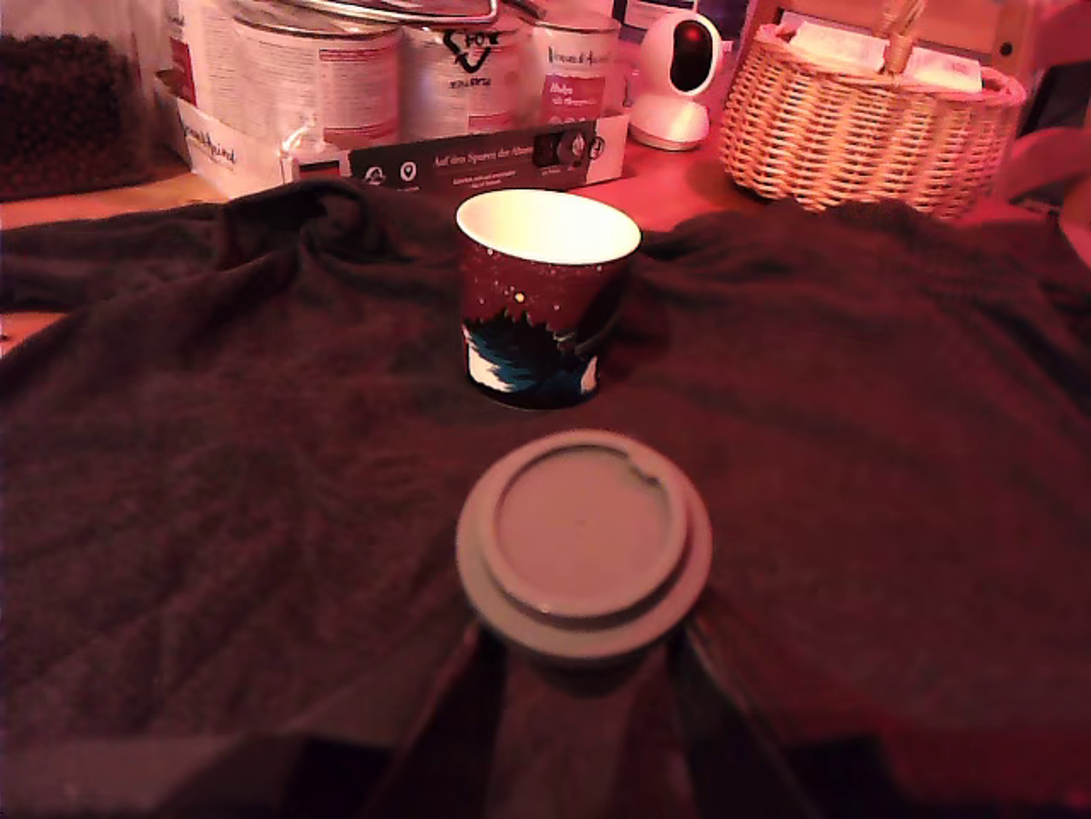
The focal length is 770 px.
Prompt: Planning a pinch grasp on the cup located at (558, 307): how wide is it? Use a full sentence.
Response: The cup located at (558, 307) is roughly 70 millimeters across.

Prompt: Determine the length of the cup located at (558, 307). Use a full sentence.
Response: The real-world length of the cup located at (558, 307) comes to approximately 105 millimeters.

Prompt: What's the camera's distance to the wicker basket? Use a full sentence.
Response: The distance from the camera to the wicker basket is 592 millimeters.

